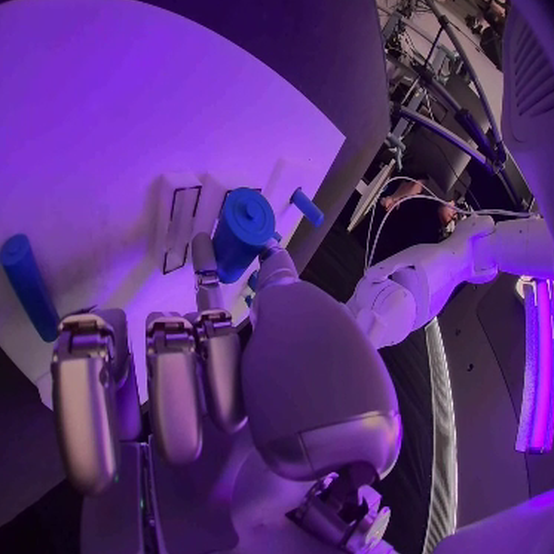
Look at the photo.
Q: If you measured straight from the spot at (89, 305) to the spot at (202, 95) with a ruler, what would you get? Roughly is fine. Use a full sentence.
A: The actual distance between the spot at (89, 305) and the spot at (202, 95) is close to 121 mm.
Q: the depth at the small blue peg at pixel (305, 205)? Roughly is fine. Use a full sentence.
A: Measured from the camera, the small blue peg at pixel (305, 205) is 228 mm away.
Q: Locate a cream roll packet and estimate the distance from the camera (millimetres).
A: I can't find the cream roll packet in this picture.
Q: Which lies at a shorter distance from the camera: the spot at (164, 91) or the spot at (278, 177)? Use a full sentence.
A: Comparing the spot at (164, 91) and the spot at (278, 177), the smaller distance from the camera belongs to the spot at (164, 91).
